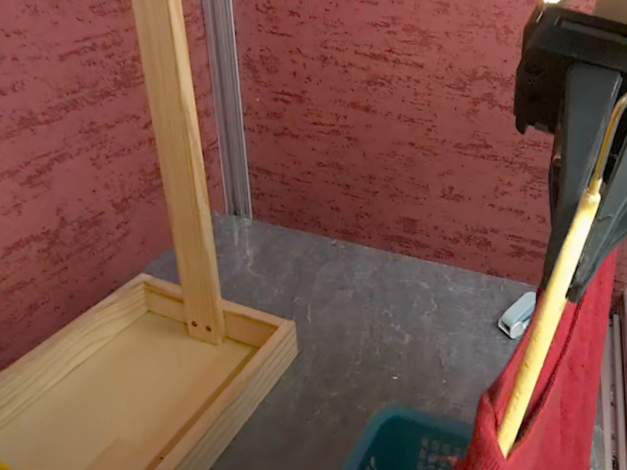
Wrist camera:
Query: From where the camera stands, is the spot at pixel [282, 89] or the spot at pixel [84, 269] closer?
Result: The spot at pixel [84, 269] is the nearer one.
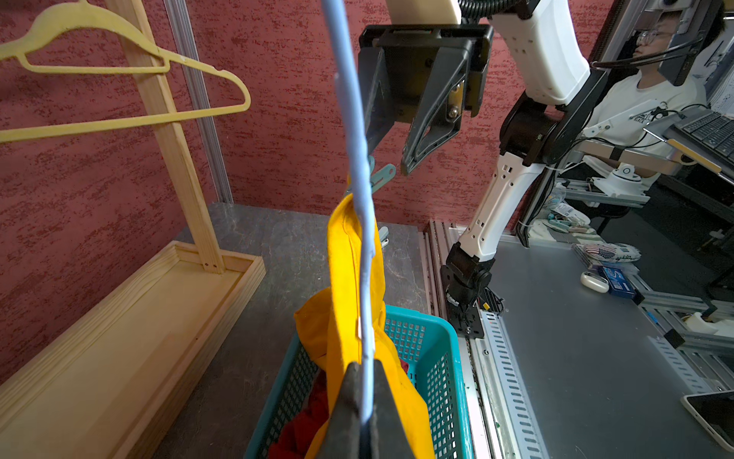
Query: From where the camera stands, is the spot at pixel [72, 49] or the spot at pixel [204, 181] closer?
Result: The spot at pixel [72, 49] is the nearer one.
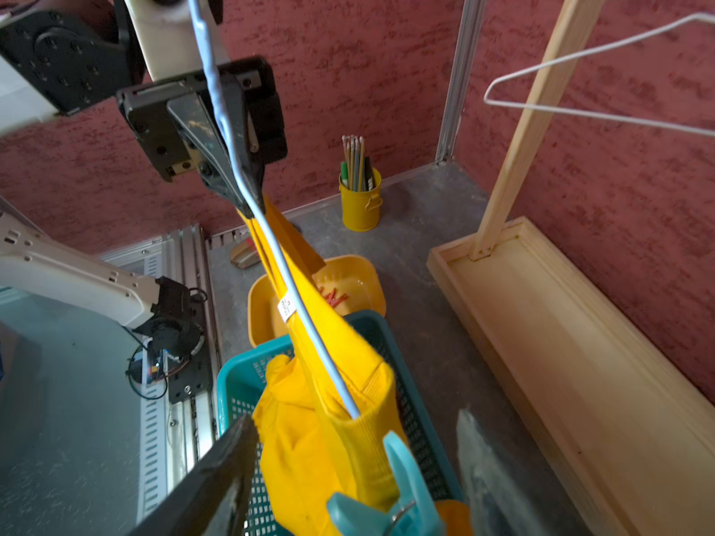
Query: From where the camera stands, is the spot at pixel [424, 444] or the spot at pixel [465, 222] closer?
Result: The spot at pixel [424, 444] is the nearer one.
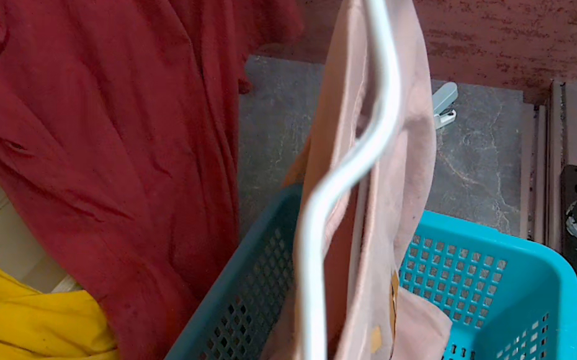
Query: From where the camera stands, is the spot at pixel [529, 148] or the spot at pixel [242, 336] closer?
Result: The spot at pixel [242, 336] is the nearer one.
